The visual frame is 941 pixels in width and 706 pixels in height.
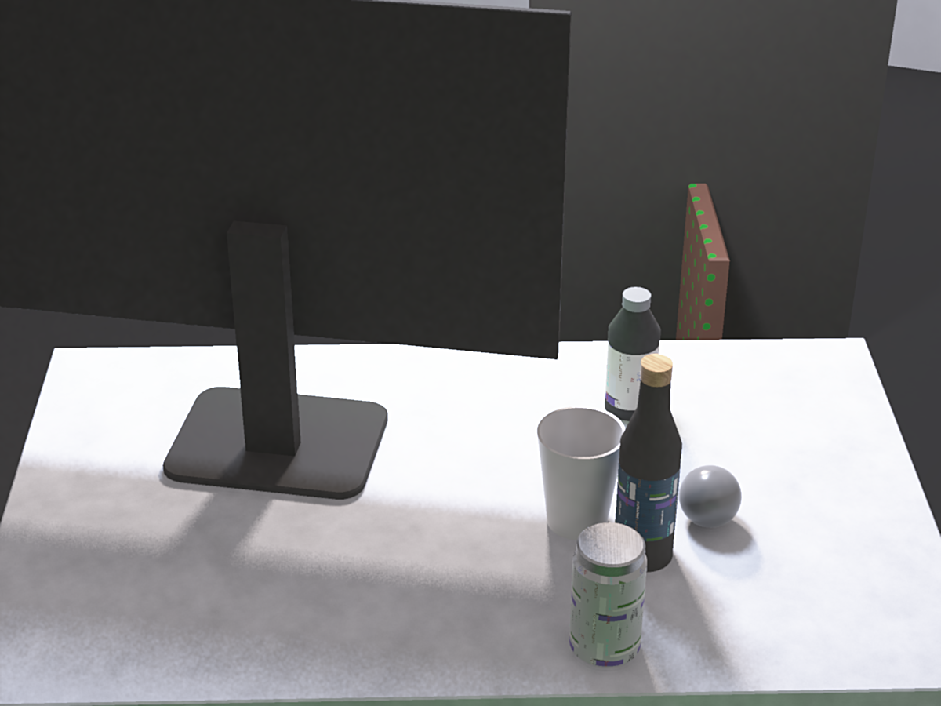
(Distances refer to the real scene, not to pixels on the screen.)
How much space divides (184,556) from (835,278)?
1.938 metres

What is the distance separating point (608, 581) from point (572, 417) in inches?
10.13

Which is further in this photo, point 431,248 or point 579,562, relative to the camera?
point 431,248

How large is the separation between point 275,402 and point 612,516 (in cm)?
37.1

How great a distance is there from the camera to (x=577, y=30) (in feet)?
10.101

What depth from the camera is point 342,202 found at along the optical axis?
5.643 feet

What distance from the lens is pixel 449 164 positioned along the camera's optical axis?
167.6 centimetres

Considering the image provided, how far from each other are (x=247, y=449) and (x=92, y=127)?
15.16 inches

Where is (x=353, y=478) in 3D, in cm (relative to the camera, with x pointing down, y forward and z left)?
(13.2, 184.2, 12.4)

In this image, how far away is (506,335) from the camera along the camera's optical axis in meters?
1.774

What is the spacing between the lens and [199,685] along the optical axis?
1602mm

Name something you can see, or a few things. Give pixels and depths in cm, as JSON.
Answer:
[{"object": "bottle", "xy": [651, 464], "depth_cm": 165.9}, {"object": "cup", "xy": [575, 478], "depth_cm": 171.8}]

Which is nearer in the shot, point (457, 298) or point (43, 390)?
point (457, 298)

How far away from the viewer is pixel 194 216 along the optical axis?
1.757 metres

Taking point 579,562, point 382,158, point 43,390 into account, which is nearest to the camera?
point 579,562

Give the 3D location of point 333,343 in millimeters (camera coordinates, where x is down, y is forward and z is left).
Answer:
(-20, 3503, 274)

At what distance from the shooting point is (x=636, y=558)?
1.560 meters

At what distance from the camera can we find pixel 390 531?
1.785 m
